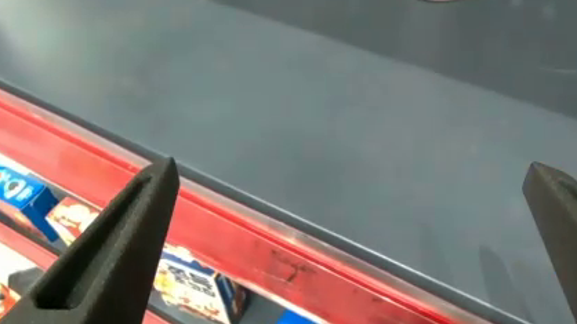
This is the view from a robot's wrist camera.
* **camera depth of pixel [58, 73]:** 329 millimetres
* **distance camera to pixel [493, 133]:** 284 millimetres
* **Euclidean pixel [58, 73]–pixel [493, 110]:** 300 millimetres
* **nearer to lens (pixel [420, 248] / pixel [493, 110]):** pixel [420, 248]
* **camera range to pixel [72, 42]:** 352 millimetres
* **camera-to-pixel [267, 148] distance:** 280 millimetres
